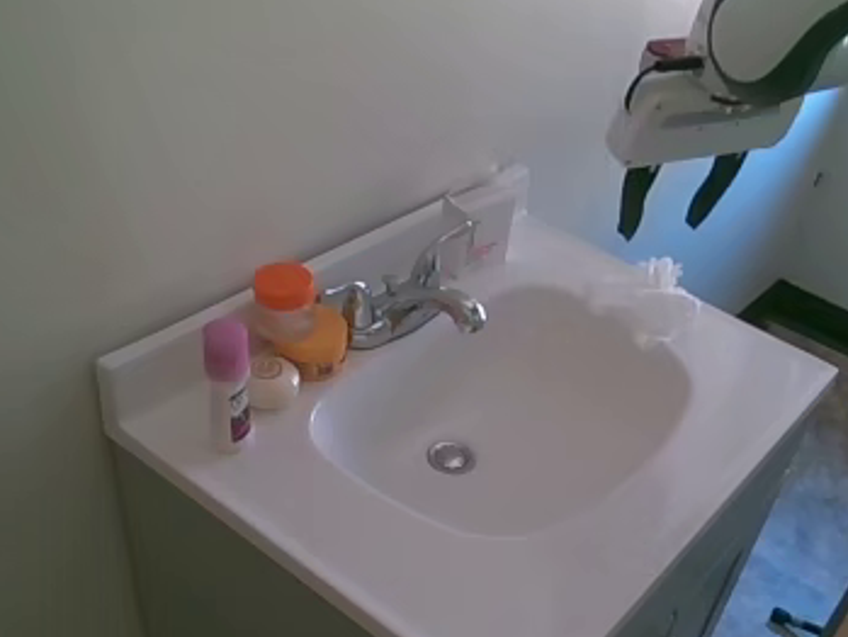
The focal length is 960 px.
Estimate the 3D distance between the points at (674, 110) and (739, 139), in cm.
10.5
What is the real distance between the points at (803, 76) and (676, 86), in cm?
16.8
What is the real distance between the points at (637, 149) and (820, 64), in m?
0.208
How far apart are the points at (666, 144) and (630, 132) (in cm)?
4.5
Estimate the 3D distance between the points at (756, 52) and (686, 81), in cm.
16.2
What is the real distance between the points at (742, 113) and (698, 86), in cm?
7.3
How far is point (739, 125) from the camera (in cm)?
89.3
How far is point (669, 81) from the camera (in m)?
0.827
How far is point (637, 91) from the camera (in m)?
0.819
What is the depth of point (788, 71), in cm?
67.7
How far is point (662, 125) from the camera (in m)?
0.847
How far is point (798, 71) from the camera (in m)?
0.675
